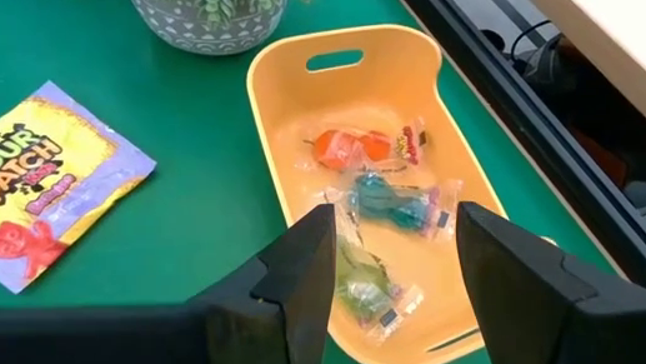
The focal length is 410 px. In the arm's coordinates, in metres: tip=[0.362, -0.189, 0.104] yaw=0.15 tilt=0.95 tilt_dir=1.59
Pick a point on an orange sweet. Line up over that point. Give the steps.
Orange sweet: at (336, 149)
Where the gripper would land: (342, 308)
Gap right in the image: about -0.006 m
Gap up in the image: about 0.089 m
Image right, in the arm's axes = (cos(yaw), sin(yaw)) = (cos(0.15), sin(0.15)) = (0.989, 0.149)
Image up, in the arm's axes = (-sin(yaw), cos(yaw)) = (-0.149, 0.989)
Move = gap right * image right + gap up * image up = -0.006 * (0.989, 0.149) + 0.089 * (-0.149, 0.989) = (-0.019, 0.087) m
Target = tip + move = (0.362, -0.189) + (-0.019, 0.087) = (0.343, -0.102) m
Length of the move = sqrt((-0.019)^2 + 0.087^2) = 0.089 m
Lined up to begin with (within 0.02 m)? 0.089 >= 0.02, so no
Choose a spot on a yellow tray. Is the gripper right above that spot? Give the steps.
Yellow tray: at (284, 98)
Where the gripper would land: (342, 308)
Gap right in the image: about -0.038 m
Gap up in the image: about 0.104 m
Image right, in the arm's axes = (cos(yaw), sin(yaw)) = (cos(0.15), sin(0.15)) = (0.989, 0.149)
Image up, in the arm's axes = (-sin(yaw), cos(yaw)) = (-0.149, 0.989)
Move = gap right * image right + gap up * image up = -0.038 * (0.989, 0.149) + 0.104 * (-0.149, 0.989) = (-0.053, 0.097) m
Target = tip + move = (0.362, -0.189) + (-0.053, 0.097) = (0.309, -0.092) m
Length of the move = sqrt((-0.053)^2 + 0.097^2) = 0.111 m
Lined up (within 0.02 m)? 0.111 >= 0.02, so no
